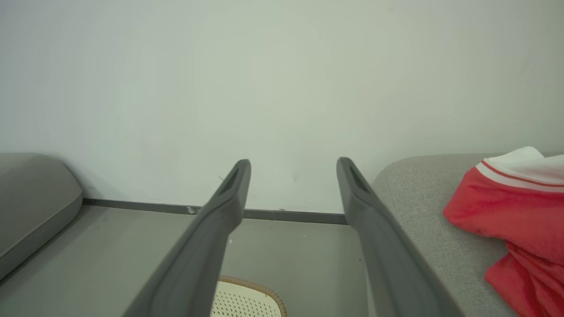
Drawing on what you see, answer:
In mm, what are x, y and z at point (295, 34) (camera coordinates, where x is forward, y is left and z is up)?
(452, -30, 253)

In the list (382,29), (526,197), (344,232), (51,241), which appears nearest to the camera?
(526,197)

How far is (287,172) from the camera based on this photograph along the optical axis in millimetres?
658

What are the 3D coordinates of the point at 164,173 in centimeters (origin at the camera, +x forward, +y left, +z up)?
(80.3, 43.1, -6.4)

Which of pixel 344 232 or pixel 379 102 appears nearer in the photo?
pixel 379 102

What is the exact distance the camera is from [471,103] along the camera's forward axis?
43.5 centimetres

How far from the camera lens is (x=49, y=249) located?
83.1cm

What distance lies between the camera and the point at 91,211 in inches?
39.66

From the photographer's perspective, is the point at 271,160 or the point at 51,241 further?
the point at 51,241

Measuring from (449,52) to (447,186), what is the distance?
26.3 cm

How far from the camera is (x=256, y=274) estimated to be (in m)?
0.620

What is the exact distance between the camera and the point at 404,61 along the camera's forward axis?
1.402ft

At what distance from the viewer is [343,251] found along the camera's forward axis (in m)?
0.641

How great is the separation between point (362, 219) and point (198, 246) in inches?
2.20

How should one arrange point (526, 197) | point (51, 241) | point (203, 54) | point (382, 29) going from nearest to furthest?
point (526, 197)
point (382, 29)
point (203, 54)
point (51, 241)

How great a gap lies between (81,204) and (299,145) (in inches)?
46.68

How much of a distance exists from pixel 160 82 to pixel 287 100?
1.178 feet

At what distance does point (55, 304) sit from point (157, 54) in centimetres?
81.4

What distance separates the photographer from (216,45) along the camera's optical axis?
19.85 inches

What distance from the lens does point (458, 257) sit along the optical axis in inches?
8.95

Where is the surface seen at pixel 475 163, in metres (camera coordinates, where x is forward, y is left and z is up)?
(0.352, -0.320, -0.012)

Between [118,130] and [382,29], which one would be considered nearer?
[382,29]

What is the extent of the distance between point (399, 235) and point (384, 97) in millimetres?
475
